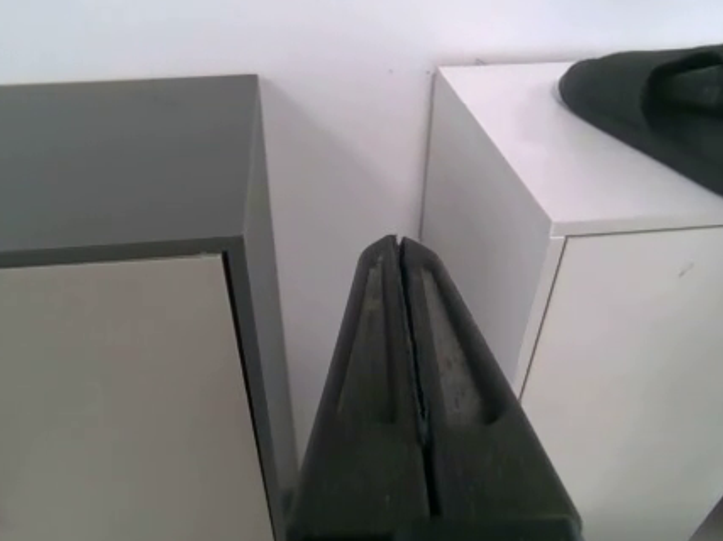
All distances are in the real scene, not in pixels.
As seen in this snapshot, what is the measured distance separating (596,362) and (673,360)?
0.06 meters

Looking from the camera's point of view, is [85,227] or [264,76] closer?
[85,227]

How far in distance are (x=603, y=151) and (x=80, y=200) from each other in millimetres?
342

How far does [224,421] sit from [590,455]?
30.9cm

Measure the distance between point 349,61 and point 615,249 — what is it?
0.992 feet

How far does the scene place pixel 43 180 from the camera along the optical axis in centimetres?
34.5

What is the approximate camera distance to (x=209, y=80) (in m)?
0.49

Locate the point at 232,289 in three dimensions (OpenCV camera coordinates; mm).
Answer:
(-75, 12, 320)

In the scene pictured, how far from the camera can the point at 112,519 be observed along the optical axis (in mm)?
432

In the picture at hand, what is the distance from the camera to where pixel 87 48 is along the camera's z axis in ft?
1.56

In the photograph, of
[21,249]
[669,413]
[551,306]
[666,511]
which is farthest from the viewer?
[666,511]

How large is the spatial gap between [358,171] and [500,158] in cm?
22.5

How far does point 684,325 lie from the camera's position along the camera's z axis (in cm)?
38.1

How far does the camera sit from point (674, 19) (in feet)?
1.72

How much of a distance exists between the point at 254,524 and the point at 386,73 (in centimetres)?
42.5

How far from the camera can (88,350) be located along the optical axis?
0.33m

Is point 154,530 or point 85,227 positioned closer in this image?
point 85,227

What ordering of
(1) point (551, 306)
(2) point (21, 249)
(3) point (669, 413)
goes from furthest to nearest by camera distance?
(3) point (669, 413)
(1) point (551, 306)
(2) point (21, 249)

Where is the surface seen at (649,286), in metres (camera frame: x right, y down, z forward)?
(0.185, 0.011, 0.354)

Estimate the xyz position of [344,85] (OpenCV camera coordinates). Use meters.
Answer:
(-0.016, -0.176, 0.524)

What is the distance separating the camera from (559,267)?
0.33 meters

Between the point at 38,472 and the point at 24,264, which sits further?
the point at 38,472

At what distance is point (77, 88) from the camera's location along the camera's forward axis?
0.47m
